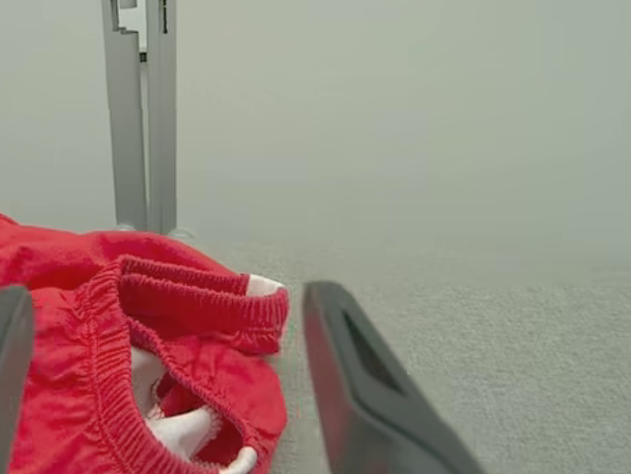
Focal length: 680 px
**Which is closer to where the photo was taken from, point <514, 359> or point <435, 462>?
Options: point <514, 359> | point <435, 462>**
point <435, 462>

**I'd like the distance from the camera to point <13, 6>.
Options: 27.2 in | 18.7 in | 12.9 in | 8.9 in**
27.2 in

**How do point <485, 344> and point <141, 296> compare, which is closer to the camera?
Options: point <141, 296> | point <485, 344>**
point <141, 296>

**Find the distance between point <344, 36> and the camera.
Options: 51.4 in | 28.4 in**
28.4 in

